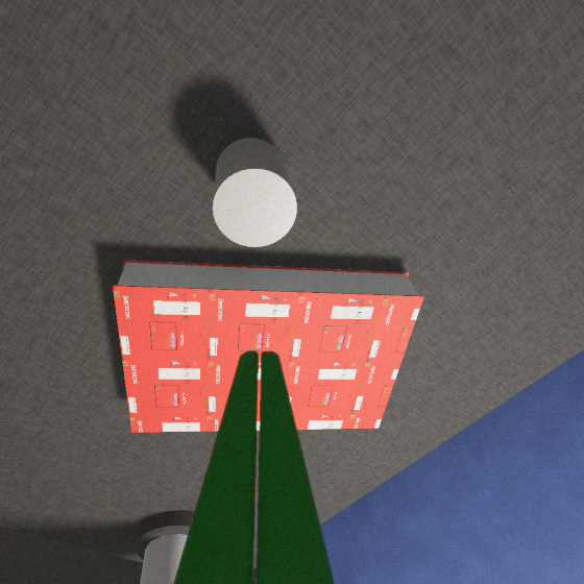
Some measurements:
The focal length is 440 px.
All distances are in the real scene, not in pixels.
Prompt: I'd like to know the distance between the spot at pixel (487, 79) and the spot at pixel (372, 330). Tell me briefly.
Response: Close to 17.7cm.

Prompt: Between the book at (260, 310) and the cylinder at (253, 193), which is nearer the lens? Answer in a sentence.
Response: The cylinder sits closer.

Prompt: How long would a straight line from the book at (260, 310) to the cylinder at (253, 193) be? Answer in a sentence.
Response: My estimate is 9.7cm.

